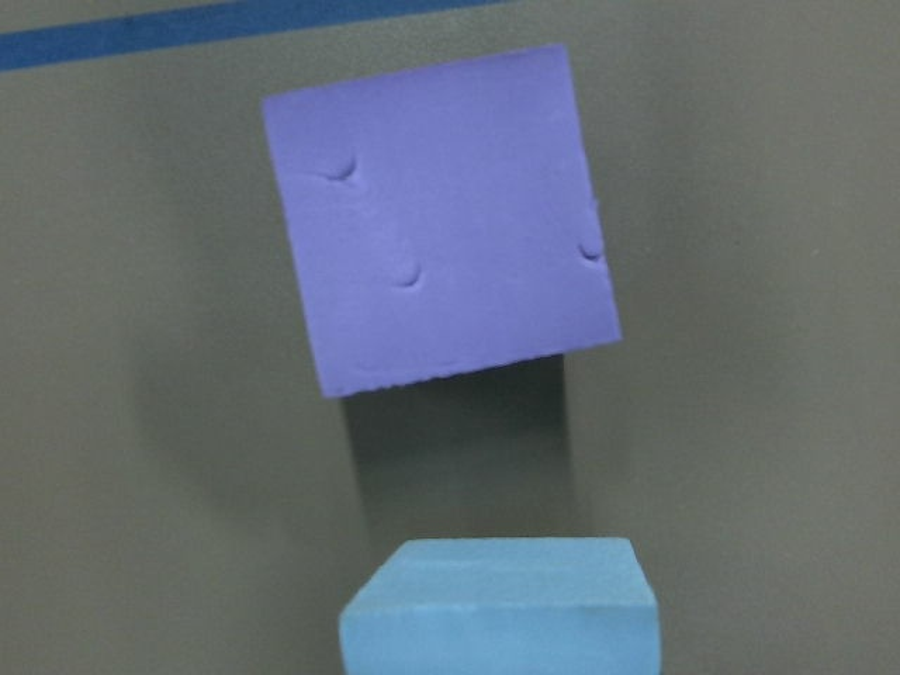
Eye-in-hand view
| true distance the blue block at (499, 609) to the purple block at (443, 217) | 0.074 m |
| grip width for the purple block at (443, 217) | 0.060 m |
